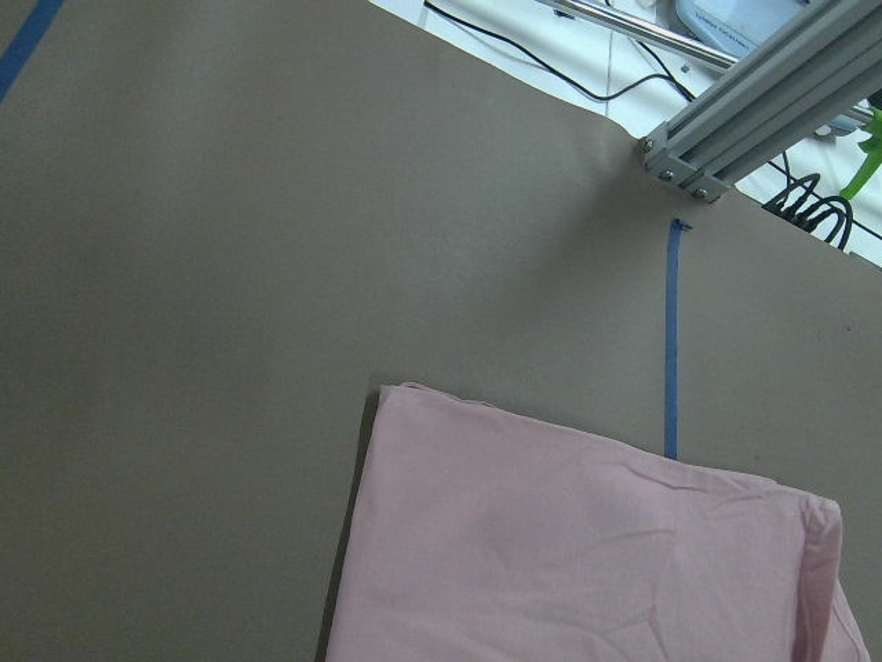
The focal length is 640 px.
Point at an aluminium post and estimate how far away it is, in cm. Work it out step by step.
Pixel: (744, 97)
Opposite edges: (744, 58), (803, 137)
Apparent size = √((803 - 744)² + (137 - 58)²) = 99 px
Physical size ≈ 6.5 cm
Distance from the camera = focal length × physical size / apparent size = 640 × 6.5 / 99 = 42.0 cm
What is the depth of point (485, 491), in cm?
32.8
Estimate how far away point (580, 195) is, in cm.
43.3
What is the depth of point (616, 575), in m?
0.345
